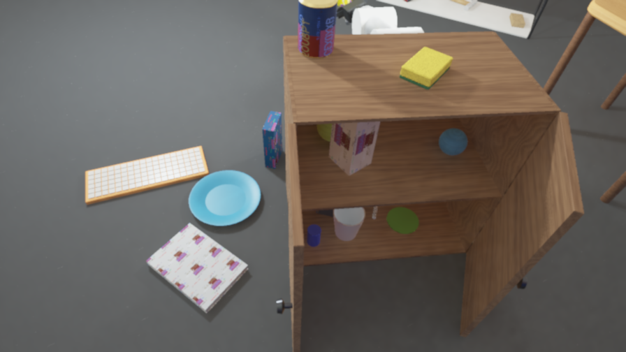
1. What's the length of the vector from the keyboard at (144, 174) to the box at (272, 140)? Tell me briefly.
Around 41.7 cm.
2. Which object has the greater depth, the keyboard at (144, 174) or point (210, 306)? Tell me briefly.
I think the keyboard at (144, 174).
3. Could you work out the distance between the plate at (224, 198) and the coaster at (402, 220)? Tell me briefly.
My estimate is 53.6 cm.
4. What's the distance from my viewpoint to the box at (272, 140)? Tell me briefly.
That's 116.2 cm.
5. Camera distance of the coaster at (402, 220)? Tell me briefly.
About 112.9 cm.
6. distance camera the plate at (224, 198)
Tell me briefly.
Its depth is about 116.7 cm.
